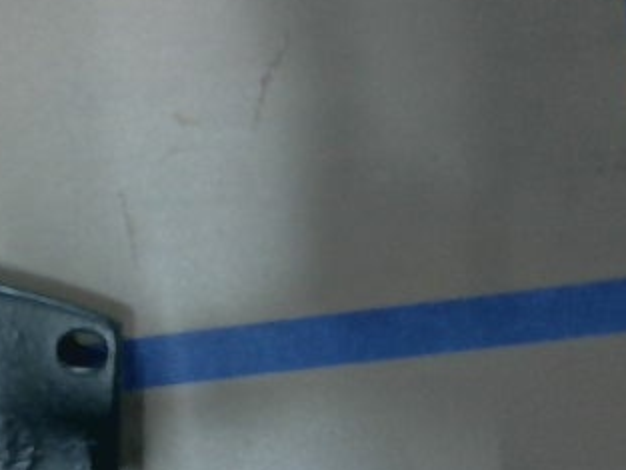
What's the camera depth reading for the spot at (x=159, y=407), in millimeters? Leave out the unit. Answer: 179
Tell me the distance from the viewpoint to the spot at (x=517, y=231). [millimeters] Leave out the unit. Answer: 176
Is the separation between the spot at (x=419, y=355) and the camera under 370 mm? Answer: yep
Please estimate how far the spot at (x=159, y=407) lies from the spot at (x=295, y=21). [millimeters] Leave out the unit. Answer: 78
What depth would a depth sensor at the camera report for the spot at (x=169, y=375), in millimeters? Leave out the unit. Answer: 178
I'd like the distance from the camera to the spot at (x=295, y=21). [millimeters] Leave out the unit. Answer: 171
